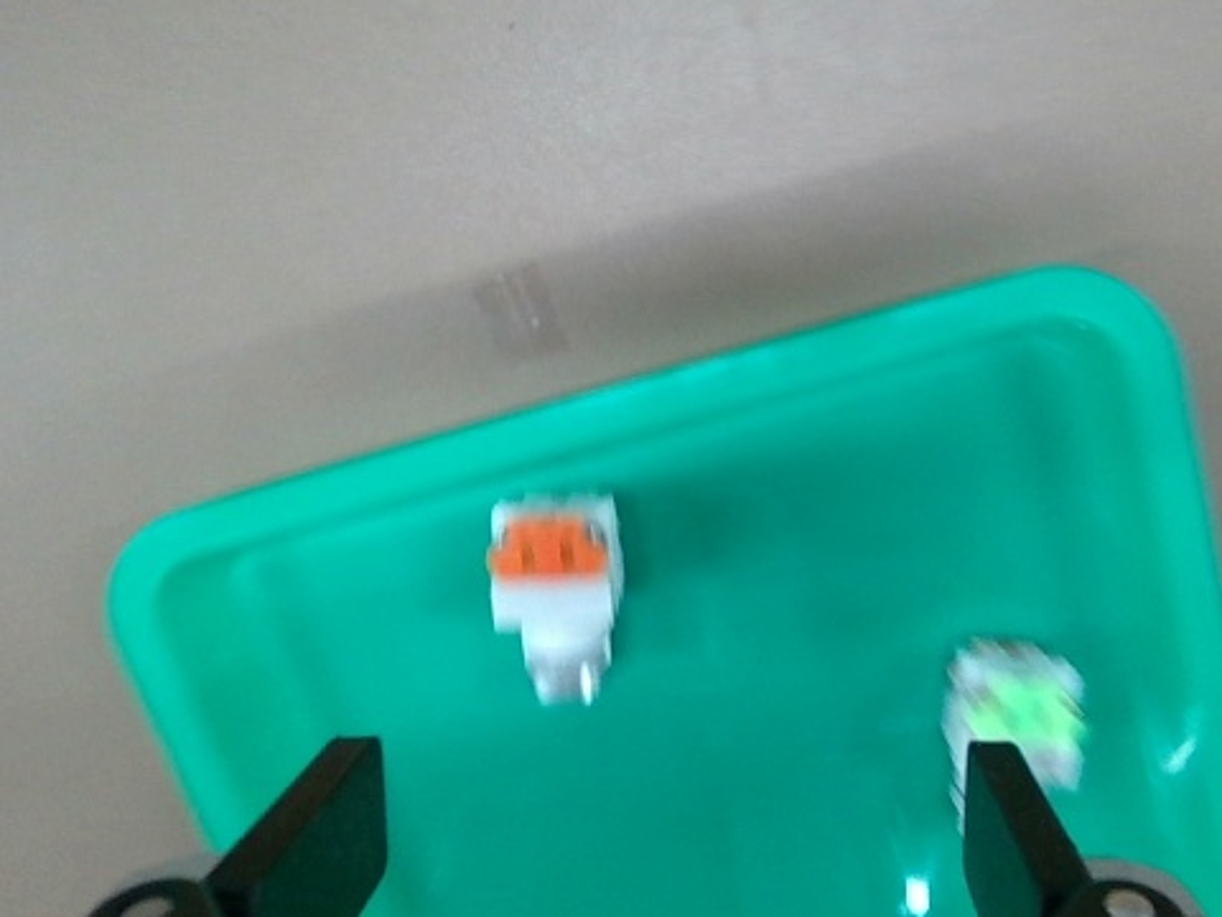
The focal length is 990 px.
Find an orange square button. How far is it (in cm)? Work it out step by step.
Position in the image: (551, 571)
Opposite edges: (556, 500), (556, 701)
Apparent size = 701 − 500 = 201 px
Actual size ≈ 6.4 cm
Depth = focal length × actual size ÷ apparent size = 990 × 6.4 ÷ 201 = 31.5 cm
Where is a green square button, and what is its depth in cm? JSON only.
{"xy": [1014, 706], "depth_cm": 30.9}
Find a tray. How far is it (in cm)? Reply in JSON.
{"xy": [810, 406], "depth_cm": 31.5}
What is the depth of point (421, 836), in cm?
35.2
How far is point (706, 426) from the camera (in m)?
0.317
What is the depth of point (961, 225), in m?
0.303
